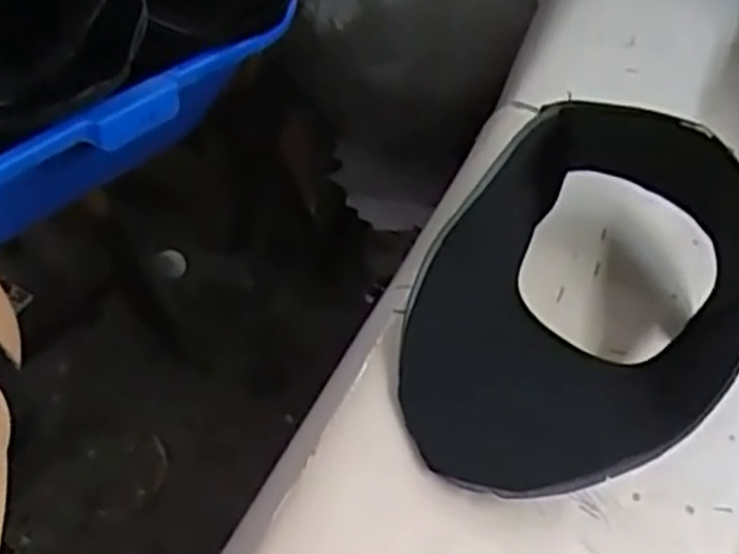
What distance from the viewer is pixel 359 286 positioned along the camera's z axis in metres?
1.329

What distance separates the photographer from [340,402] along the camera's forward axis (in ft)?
1.332

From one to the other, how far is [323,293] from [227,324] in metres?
0.155

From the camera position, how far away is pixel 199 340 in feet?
4.272

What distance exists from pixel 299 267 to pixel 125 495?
17.42 inches

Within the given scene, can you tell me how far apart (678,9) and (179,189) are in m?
0.818

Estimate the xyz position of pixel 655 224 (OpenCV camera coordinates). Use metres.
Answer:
(0.168, -0.031, 0.524)

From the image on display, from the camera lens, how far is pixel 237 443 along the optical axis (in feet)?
3.655

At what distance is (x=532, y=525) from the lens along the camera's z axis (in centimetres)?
37.8

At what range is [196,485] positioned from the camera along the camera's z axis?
108.1cm

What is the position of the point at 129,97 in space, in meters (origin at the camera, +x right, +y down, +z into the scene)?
(-0.176, -0.132, 0.632)

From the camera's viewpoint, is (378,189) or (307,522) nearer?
(307,522)

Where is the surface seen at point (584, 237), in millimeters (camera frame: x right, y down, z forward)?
(121, -23, 499)

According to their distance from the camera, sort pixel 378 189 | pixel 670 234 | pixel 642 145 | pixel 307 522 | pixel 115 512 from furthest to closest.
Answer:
pixel 378 189 → pixel 115 512 → pixel 670 234 → pixel 642 145 → pixel 307 522

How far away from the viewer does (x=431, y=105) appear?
1192 mm

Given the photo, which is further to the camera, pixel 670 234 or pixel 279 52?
pixel 279 52

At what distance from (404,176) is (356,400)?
34.96 inches

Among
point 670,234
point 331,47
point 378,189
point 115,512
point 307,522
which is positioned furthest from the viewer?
point 378,189

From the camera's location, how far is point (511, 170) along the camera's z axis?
17.83 inches

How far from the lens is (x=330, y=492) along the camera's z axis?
1.219 feet

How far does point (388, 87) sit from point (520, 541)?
35.51 inches

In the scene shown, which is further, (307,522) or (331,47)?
(331,47)

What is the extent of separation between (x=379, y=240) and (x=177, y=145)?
1.122 ft
